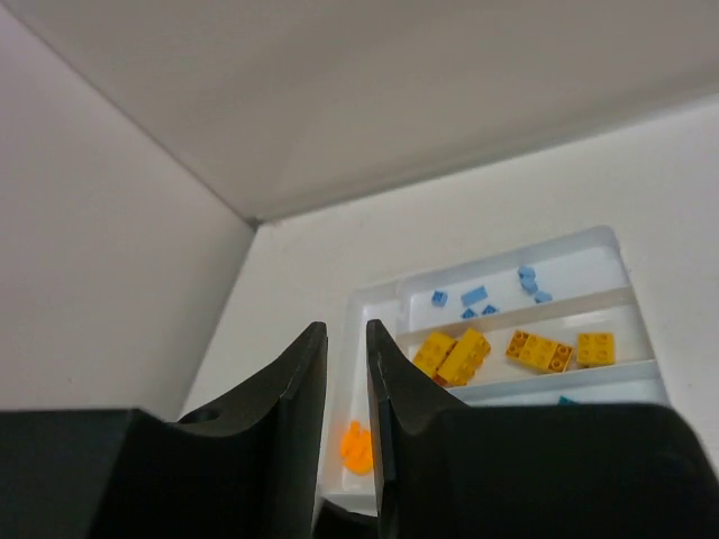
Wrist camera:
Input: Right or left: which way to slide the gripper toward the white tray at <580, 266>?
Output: In this image, the white tray at <580, 266> sits on the gripper's right.
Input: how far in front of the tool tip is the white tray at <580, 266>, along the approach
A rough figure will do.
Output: Only counting the approach direction, the white tray at <580, 266> is forward of the fingertip plane by 24 cm.
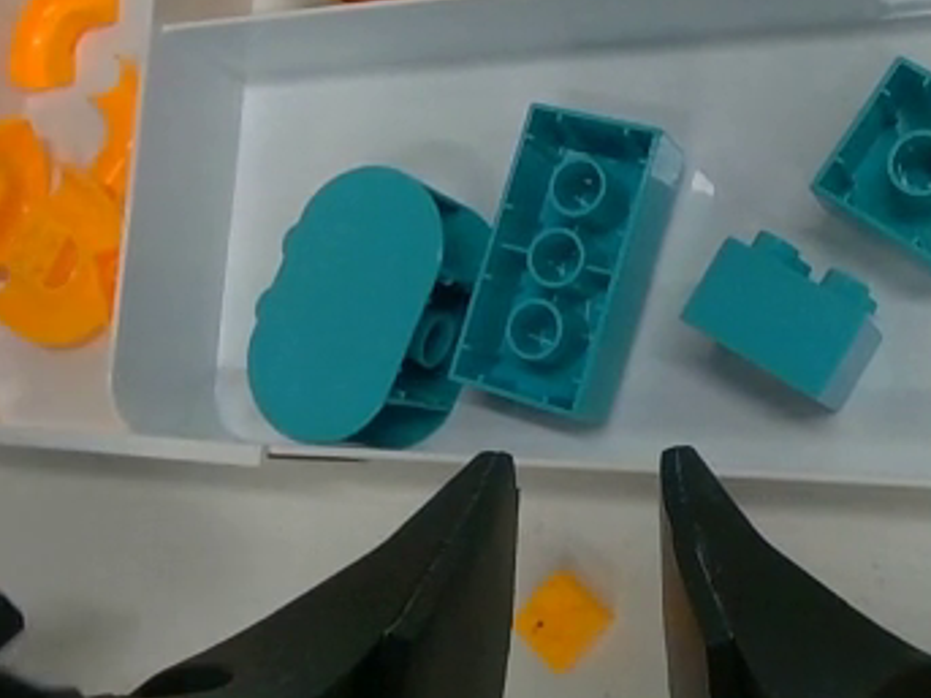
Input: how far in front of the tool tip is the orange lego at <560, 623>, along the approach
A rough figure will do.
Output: Only counting the approach direction, the orange lego at <560, 623> is forward of the fingertip plane by 2 cm.
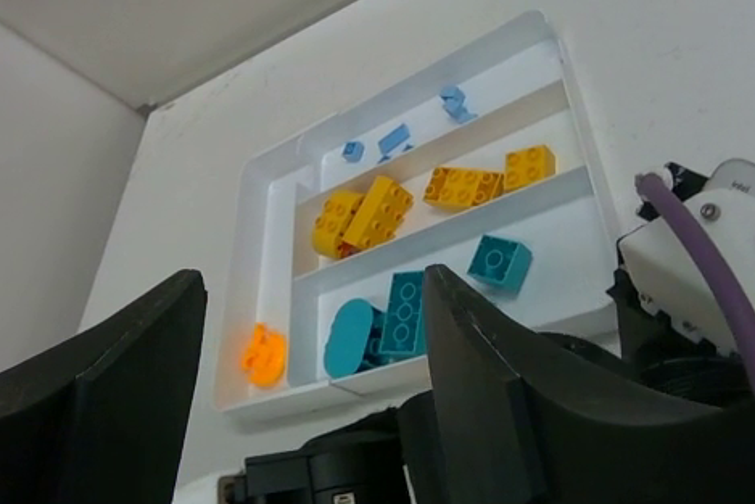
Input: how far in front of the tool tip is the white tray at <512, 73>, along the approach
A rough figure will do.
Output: Only counting the approach direction, the white tray is forward of the fingertip plane by 34 cm.
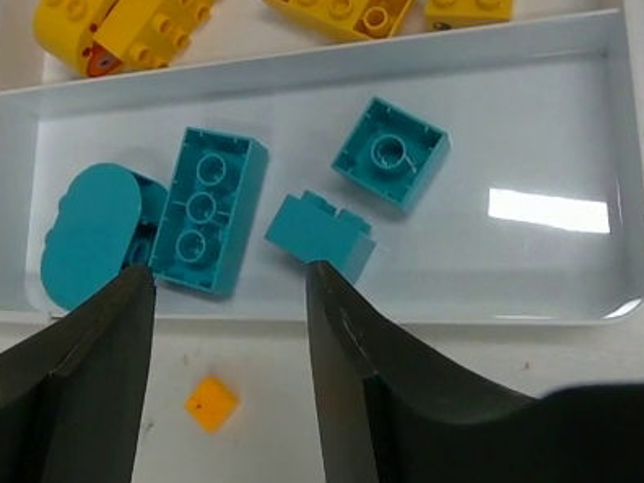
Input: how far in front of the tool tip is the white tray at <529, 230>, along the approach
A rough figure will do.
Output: Only counting the approach direction, the white tray is forward of the fingertip plane by 6 cm.
